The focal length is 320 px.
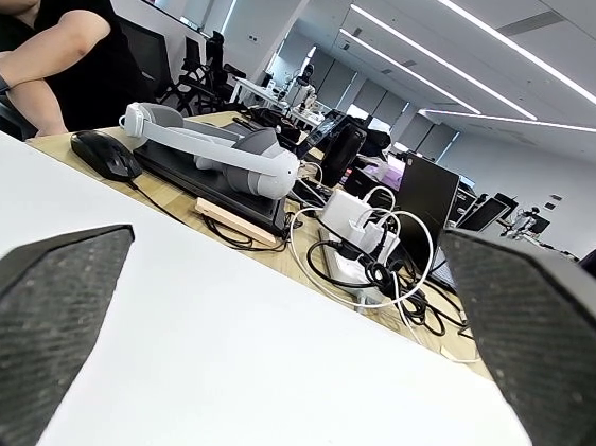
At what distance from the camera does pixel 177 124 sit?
0.627m

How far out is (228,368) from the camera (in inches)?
10.34

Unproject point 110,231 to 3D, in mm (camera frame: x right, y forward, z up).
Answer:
(-49, 82, -2)

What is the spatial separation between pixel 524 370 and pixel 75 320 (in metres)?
0.091

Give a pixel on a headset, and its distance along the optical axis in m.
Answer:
(214, 149), 0.503 m

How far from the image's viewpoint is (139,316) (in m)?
0.263

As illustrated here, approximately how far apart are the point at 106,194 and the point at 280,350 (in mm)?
282

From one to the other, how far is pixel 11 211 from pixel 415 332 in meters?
0.531

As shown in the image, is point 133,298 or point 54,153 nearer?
point 133,298

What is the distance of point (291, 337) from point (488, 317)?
285 mm

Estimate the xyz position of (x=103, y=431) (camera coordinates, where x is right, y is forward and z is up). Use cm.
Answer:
(-11.2, 18.0, -12.1)

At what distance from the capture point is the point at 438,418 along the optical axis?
1.122ft

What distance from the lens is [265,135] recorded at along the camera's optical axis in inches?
21.42

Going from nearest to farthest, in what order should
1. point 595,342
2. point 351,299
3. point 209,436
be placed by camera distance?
point 595,342 < point 209,436 < point 351,299

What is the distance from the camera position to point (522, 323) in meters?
0.063

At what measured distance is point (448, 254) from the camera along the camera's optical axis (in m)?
0.092

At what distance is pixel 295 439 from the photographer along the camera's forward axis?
0.238 meters

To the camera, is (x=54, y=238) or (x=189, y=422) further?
(x=189, y=422)
